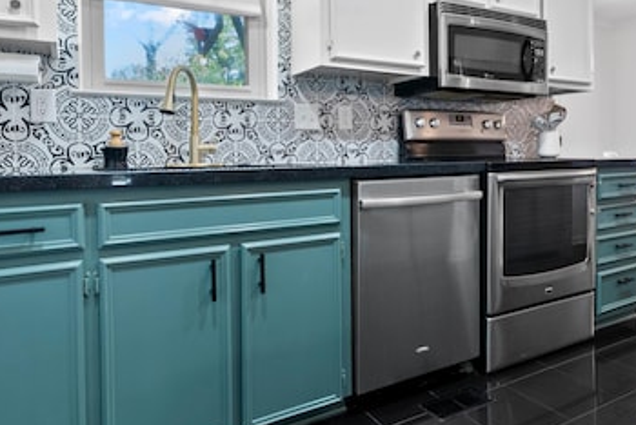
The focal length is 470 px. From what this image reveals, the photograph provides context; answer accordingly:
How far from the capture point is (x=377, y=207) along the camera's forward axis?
6.03 feet

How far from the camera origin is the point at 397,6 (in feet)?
7.21

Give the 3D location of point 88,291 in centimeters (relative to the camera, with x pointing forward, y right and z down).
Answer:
(141, -65, 22)

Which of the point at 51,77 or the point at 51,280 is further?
the point at 51,77

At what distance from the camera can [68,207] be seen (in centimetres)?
135

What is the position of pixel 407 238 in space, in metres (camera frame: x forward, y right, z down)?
(1.92, 0.37, 0.10)

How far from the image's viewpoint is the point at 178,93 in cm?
210

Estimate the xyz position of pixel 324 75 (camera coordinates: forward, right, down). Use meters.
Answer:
(2.35, 0.04, -0.71)

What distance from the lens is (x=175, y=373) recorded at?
1.54 meters

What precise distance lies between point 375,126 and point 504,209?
81 cm

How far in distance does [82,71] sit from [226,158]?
26.9 inches

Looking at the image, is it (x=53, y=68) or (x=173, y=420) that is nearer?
(x=173, y=420)

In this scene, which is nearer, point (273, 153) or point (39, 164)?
point (39, 164)

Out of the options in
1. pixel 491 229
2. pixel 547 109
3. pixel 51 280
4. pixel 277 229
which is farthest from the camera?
pixel 547 109

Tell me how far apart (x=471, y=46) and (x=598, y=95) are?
4.47 meters

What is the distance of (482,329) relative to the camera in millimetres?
2190

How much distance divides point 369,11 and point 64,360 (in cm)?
182

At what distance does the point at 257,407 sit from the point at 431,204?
101cm

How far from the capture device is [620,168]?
8.42 feet

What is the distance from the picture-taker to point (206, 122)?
215cm

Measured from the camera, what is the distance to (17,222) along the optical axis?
130cm

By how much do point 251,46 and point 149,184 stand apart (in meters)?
1.15

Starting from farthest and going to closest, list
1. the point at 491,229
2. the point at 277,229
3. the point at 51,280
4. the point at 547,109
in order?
the point at 547,109 > the point at 491,229 > the point at 277,229 > the point at 51,280
